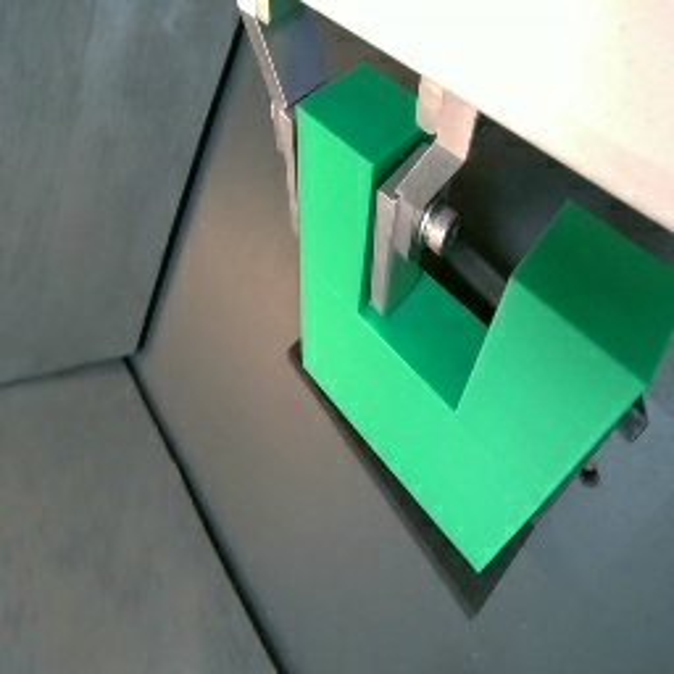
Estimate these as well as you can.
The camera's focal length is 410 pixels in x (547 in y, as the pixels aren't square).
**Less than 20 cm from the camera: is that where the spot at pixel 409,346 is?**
yes

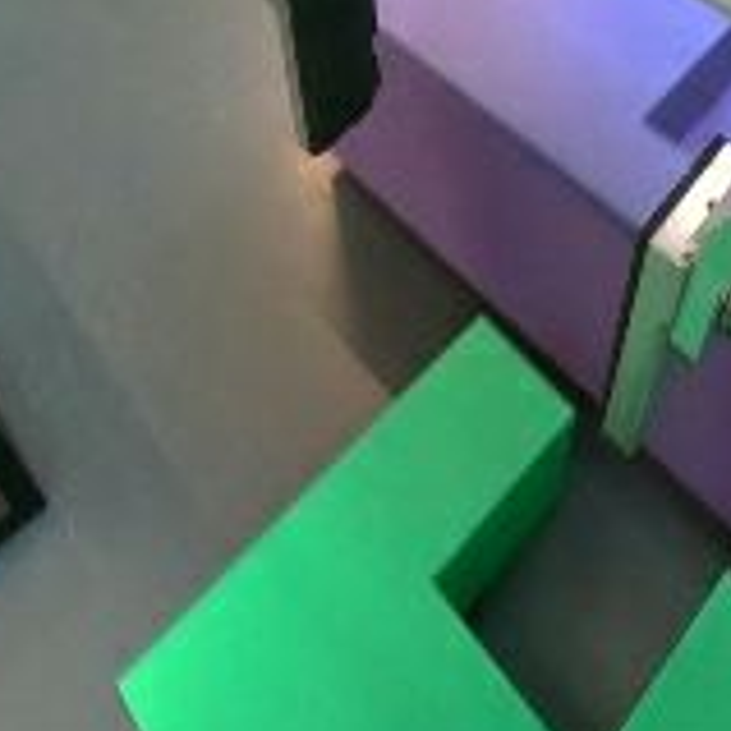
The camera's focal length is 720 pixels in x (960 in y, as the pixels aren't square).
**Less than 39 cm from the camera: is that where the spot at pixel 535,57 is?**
yes

